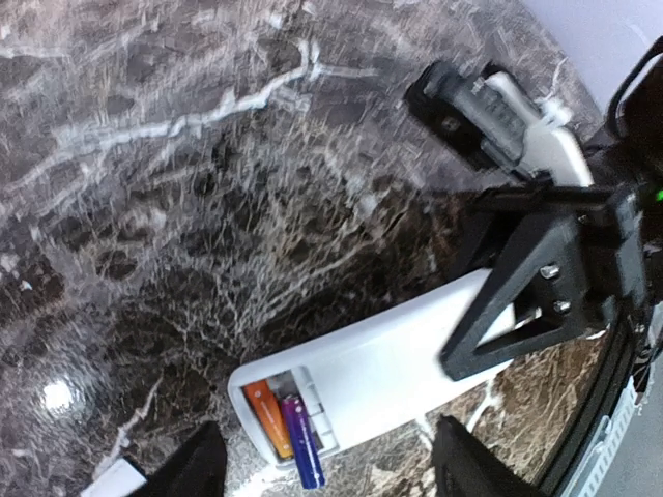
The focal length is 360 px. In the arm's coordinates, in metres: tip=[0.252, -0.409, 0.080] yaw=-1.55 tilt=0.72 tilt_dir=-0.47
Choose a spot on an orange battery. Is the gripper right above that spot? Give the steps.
Orange battery: pixel (259, 393)
Spot straight below the gripper: (289, 407)
Error right in the image ~ -0.011 m
Error up in the image ~ 0.006 m
Image right, in the arm's axes = (cos(yaw), sin(yaw)) = (cos(-1.55), sin(-1.55)) = (0.021, -1.000)
Image up, in the arm's axes = (-sin(yaw), cos(yaw)) = (1.000, 0.021)
Move = error right * image right + error up * image up = -0.011 * (0.021, -1.000) + 0.006 * (1.000, 0.021) = (0.006, 0.011) m
Target = tip + move = (0.252, -0.409) + (0.006, 0.011) = (0.258, -0.398) m
Length of the move = sqrt(0.006**2 + 0.011**2) = 0.013 m
Lined up (within 0.02 m)? 0.013 < 0.02, so yes
